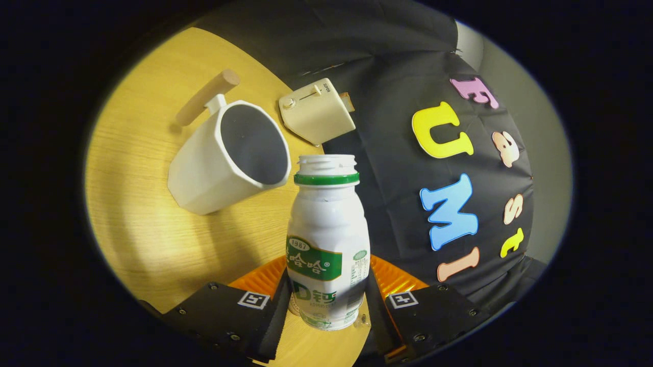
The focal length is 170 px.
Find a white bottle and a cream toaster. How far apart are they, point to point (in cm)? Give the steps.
White bottle: pixel (326, 239), depth ≈ 8.4 cm
Cream toaster: pixel (316, 109), depth ≈ 36.0 cm
Offset in the image plane ≈ 25.6 cm
Depth offset = 36.0 − 8.4 = 27.6 cm
Distance = √(offset in the image plane² + depth offset²) = √(25.6² + 27.6²) = 37.6 cm
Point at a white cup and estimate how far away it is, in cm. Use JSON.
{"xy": [224, 160], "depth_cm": 8.4}
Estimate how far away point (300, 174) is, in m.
0.093
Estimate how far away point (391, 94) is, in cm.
70.9
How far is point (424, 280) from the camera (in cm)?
65.4
